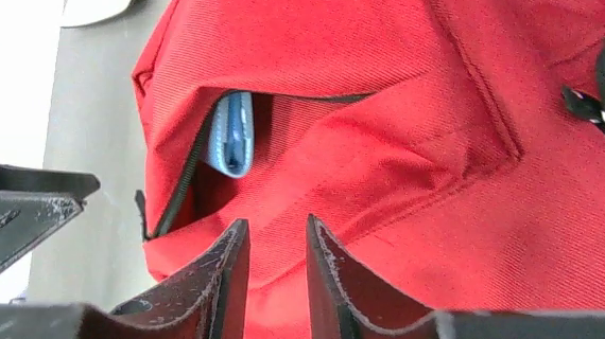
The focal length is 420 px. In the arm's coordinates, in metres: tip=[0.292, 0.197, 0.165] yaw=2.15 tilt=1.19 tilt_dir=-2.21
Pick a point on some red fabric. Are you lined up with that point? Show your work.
Red fabric: at (460, 181)
Spot straight below the gripper: (355, 230)
Error right in the image ~ 0.047 m
Error up in the image ~ 0.018 m
Image right, in the arm's axes = (cos(yaw), sin(yaw)) = (cos(2.15), sin(2.15)) = (-0.547, 0.837)
Image up, in the arm's axes = (-sin(yaw), cos(yaw)) = (-0.837, -0.547)
Move = error right * image right + error up * image up = 0.047 * (-0.547, 0.837) + 0.018 * (-0.837, -0.547) = (-0.041, 0.029) m
New position = tip + move = (0.292, 0.197) + (-0.041, 0.029) = (0.251, 0.226) m
Length of the move = sqrt((-0.041)**2 + 0.029**2) = 0.050 m
Lined up (within 0.02 m)? 0.050 >= 0.02, so no
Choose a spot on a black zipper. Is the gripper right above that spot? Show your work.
Black zipper: at (167, 219)
Spot straight below the gripper: (355, 230)
Error right in the image ~ -0.114 m
Error up in the image ~ 0.007 m
Image right, in the arm's axes = (cos(yaw), sin(yaw)) = (cos(2.15), sin(2.15)) = (-0.547, 0.837)
Image up, in the arm's axes = (-sin(yaw), cos(yaw)) = (-0.837, -0.547)
Move = error right * image right + error up * image up = -0.114 * (-0.547, 0.837) + 0.007 * (-0.837, -0.547) = (0.056, -0.099) m
New position = tip + move = (0.292, 0.197) + (0.056, -0.099) = (0.348, 0.098) m
Length of the move = sqrt(0.056**2 + (-0.099)**2) = 0.114 m
Lined up (within 0.02 m)? 0.114 >= 0.02, so no
